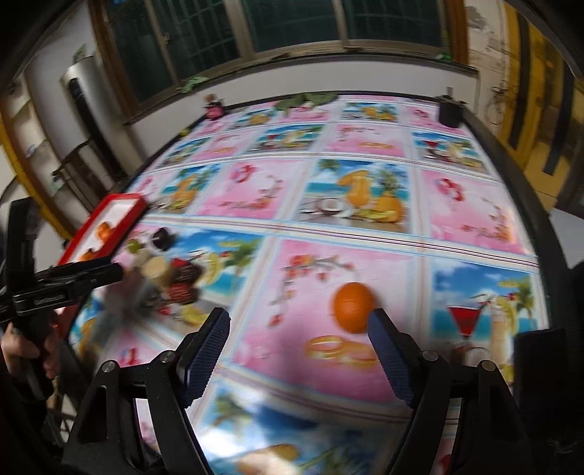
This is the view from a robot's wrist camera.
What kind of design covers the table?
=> It has a patchwork of pink and blue squares printed with fruit and other colourful pictures.
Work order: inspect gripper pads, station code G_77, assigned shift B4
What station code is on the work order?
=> G_77
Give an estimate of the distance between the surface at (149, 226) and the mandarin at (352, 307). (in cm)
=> roughly 32.8 cm
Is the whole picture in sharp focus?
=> No, much of it looks soft and blurry, especially toward the edges.
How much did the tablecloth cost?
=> I can't tell its price from a photo.
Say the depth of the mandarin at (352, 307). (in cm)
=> roughly 14.0 cm
